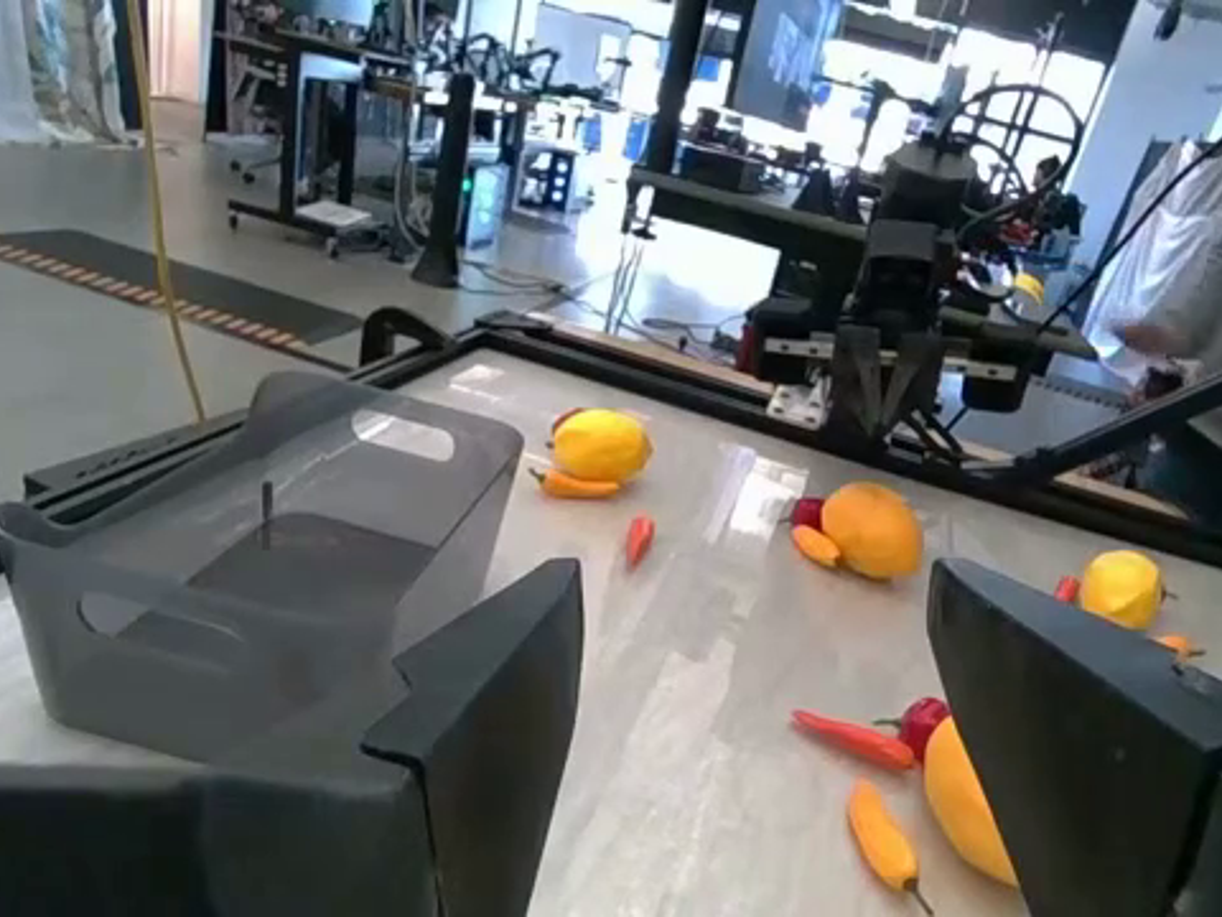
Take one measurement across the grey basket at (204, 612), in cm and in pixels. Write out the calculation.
Actual size ≈ 21.9 cm
Edges: (34, 666), (518, 433)
Apparent size = √((518 - 34)² + (666 - 433)²) = 537 px
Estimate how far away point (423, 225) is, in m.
4.444
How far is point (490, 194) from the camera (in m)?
4.385
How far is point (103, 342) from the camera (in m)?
2.724
